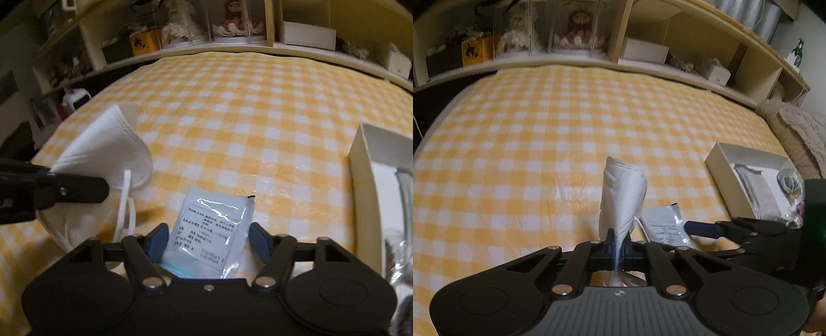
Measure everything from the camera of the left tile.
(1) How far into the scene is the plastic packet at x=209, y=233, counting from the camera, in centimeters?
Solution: Approximately 15.0 centimeters.
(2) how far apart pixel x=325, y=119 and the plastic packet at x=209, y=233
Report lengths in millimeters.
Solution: Approximately 229 millimeters.
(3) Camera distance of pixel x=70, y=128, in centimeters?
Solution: Approximately 29.5 centimeters.
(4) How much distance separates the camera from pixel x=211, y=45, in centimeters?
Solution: Approximately 47.5 centimeters.
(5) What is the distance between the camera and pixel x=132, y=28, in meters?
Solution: Approximately 0.535 meters.
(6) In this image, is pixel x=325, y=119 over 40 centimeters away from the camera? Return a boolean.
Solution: False
